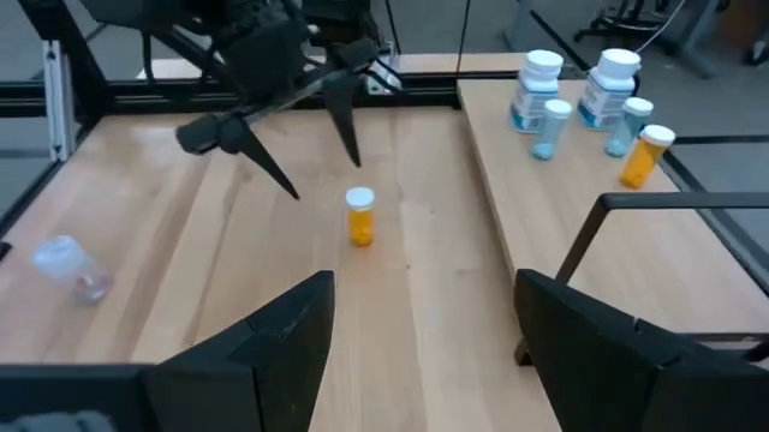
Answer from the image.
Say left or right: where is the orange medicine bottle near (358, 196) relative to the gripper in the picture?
Left.

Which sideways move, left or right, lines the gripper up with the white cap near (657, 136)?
Right.

